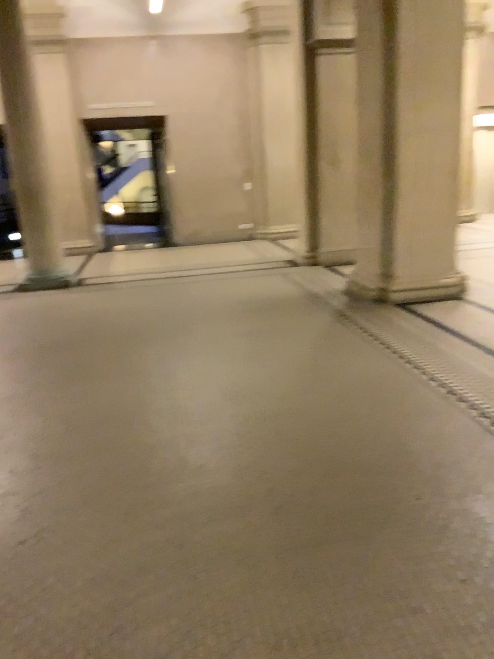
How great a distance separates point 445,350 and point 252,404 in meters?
1.77

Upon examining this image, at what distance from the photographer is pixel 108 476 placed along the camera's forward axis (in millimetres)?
2863

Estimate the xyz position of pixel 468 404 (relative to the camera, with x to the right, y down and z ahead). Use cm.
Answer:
(141, 52, 348)

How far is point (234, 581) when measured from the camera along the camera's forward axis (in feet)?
6.86

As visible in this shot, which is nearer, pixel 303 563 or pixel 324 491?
pixel 303 563

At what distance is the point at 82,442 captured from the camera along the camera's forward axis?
3246 mm

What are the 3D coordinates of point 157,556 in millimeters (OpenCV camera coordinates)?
(-364, 955, 2250)

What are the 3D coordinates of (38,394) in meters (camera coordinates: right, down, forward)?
(-1.52, 0.52, 4.03)

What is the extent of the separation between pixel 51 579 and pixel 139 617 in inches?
17.2

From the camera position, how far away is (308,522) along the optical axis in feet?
7.90

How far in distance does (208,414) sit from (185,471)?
705mm

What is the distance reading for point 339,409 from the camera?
3.52 m

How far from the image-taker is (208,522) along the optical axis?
8.03 ft

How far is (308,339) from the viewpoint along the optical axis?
4918mm

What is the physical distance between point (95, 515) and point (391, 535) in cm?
132

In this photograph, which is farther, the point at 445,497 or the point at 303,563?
the point at 445,497

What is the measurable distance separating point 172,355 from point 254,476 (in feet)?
6.88

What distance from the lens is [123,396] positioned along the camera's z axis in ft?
12.8

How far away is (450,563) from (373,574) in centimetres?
31

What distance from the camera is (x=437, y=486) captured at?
8.60 ft
